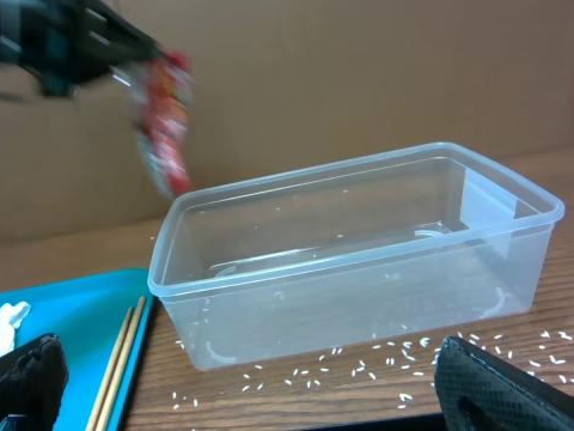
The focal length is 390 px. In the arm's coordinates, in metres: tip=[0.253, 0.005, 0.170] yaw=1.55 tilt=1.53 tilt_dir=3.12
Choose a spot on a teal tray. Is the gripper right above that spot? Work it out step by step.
Teal tray: pixel (80, 305)
Spot straight below the gripper: below the picture
Gap right in the picture ~ -0.244 m
Gap up in the picture ~ 0.294 m
Picture right, in the arm's axes = (cos(yaw), sin(yaw)) = (cos(1.55), sin(1.55)) = (0.021, 1.000)
Picture up, in the arm's axes = (-sin(yaw), cos(yaw)) = (-1.000, 0.021)
Move = gap right * picture right + gap up * picture up = -0.244 * (0.021, 1.000) + 0.294 * (-1.000, 0.021) = (-0.299, -0.238) m
New position = tip + move = (0.253, 0.005) + (-0.299, -0.238) = (-0.046, -0.233) m
Length of the move = sqrt((-0.299)**2 + (-0.238)**2) = 0.382 m
Lined up (within 0.02 m)? 0.382 >= 0.02, so no
